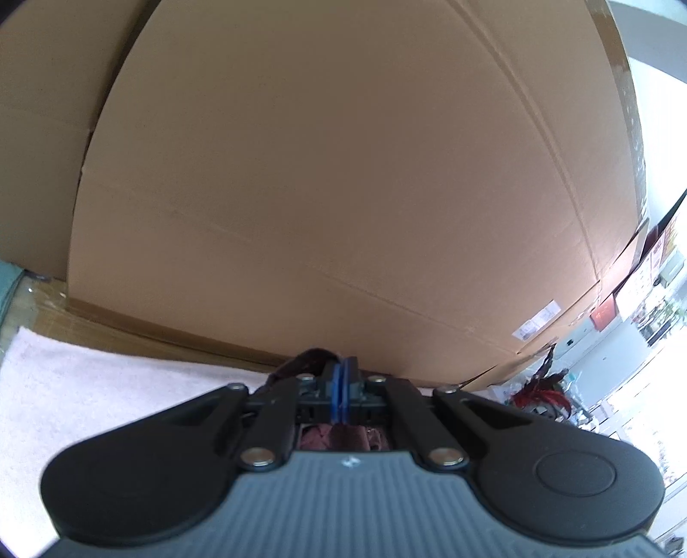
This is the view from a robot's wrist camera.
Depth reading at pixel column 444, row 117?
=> 19.0 cm
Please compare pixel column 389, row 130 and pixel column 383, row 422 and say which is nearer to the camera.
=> pixel column 383, row 422
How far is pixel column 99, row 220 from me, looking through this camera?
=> 16.7 cm
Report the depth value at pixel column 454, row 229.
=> 26.8 cm
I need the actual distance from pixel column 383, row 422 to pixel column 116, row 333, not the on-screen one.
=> 29.6 cm
